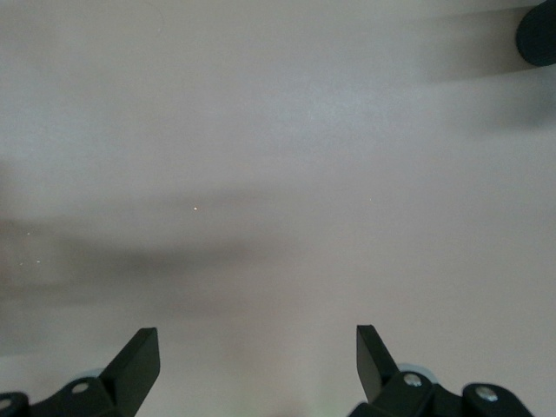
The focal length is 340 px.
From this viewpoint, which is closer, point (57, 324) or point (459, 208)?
point (459, 208)

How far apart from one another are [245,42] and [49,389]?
75.8 centimetres

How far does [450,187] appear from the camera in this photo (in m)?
0.586

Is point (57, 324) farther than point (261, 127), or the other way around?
point (57, 324)

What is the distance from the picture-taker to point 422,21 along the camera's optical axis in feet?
1.764

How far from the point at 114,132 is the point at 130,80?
9.2 cm

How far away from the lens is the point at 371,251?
0.608 metres

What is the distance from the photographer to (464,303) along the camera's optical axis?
625mm

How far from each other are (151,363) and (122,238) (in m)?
0.519

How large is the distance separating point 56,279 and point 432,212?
699 mm

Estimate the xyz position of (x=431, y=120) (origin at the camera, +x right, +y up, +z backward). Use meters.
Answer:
(0.256, 0.152, -0.566)

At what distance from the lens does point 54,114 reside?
56.7 cm

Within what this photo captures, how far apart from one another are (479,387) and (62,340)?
0.753 meters

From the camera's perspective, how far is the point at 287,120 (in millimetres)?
567

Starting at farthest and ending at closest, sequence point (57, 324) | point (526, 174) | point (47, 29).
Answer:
point (57, 324) > point (526, 174) > point (47, 29)

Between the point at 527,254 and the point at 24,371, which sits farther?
the point at 24,371

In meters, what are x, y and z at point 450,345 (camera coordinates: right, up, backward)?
(0.327, -0.261, -0.641)

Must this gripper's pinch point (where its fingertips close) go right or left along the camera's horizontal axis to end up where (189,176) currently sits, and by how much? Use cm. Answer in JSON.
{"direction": "left", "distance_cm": 14.6}

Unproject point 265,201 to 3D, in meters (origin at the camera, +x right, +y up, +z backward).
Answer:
(-0.026, 0.015, -0.592)

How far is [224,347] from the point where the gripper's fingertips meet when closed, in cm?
53.1

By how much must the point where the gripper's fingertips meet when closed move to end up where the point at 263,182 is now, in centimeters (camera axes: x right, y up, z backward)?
(-1.8, 10.8, -42.2)

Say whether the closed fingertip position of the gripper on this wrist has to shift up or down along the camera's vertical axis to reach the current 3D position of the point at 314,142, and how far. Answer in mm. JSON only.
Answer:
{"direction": "up", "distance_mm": 174}

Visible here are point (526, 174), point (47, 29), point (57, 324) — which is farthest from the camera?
point (57, 324)

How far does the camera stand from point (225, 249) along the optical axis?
609mm

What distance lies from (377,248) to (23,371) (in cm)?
72.7

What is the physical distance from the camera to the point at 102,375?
11.8cm

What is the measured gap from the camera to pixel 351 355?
646 mm
